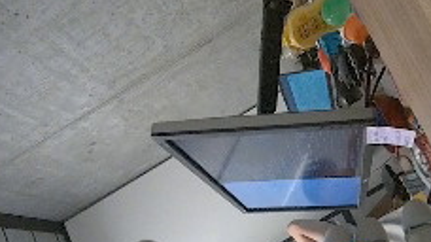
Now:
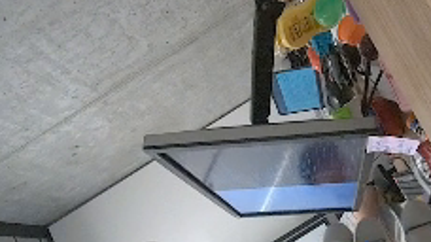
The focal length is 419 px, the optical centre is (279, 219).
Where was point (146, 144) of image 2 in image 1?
[154, 131]
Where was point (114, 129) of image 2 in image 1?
[129, 127]
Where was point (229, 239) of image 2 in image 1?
[236, 238]
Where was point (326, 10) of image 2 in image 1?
[333, 10]
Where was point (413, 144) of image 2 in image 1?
[410, 136]
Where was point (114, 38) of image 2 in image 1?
[131, 38]
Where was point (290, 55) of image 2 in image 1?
[302, 57]
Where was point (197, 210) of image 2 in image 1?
[206, 210]
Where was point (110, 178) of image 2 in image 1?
[125, 176]
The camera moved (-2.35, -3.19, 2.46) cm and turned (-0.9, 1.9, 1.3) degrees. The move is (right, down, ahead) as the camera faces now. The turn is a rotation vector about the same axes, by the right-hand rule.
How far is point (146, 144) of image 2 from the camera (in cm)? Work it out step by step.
Same point in image 1: (154, 131)
Lens distortion: small, but non-square pixels can throw off triangulation
Depth by eye ≈ 66.6 cm
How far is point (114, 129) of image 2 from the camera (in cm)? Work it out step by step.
Same point in image 1: (129, 127)
Lens distortion: small, but non-square pixels can throw off triangulation
Depth by eye ≈ 201.0 cm
